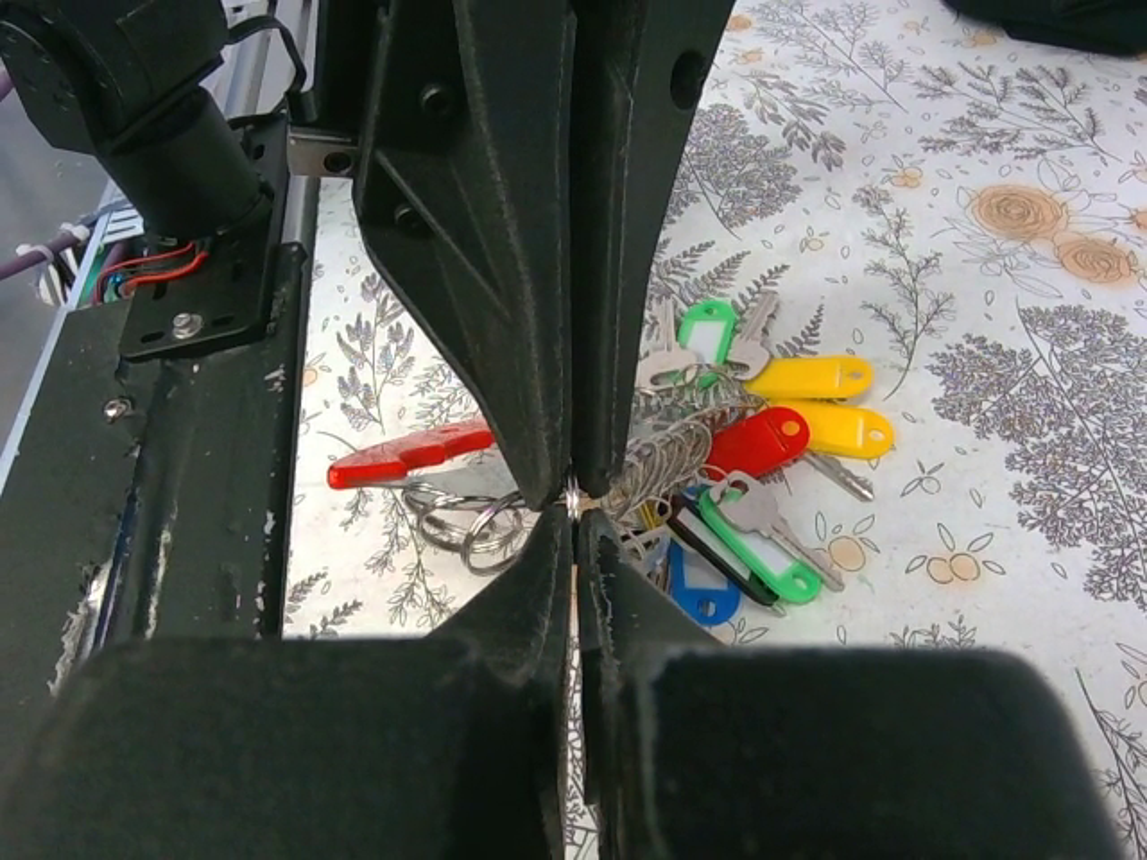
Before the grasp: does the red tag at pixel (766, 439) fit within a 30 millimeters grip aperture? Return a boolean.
true
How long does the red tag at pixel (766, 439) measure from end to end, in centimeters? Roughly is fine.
about 4 centimeters
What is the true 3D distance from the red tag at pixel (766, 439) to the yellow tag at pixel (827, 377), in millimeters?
about 47 millimeters
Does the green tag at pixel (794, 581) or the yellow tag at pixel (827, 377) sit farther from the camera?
the yellow tag
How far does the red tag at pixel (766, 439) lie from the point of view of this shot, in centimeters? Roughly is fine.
about 24 centimeters
